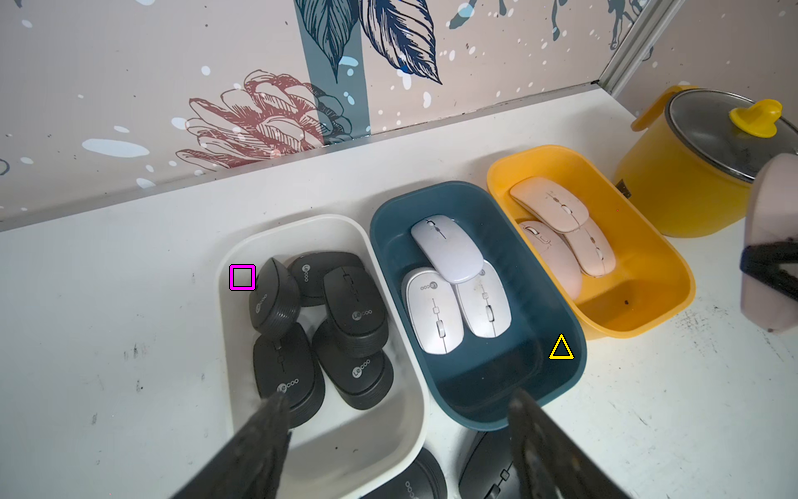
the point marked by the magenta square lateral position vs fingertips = 17.4 cm left.
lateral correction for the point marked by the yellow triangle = Right.
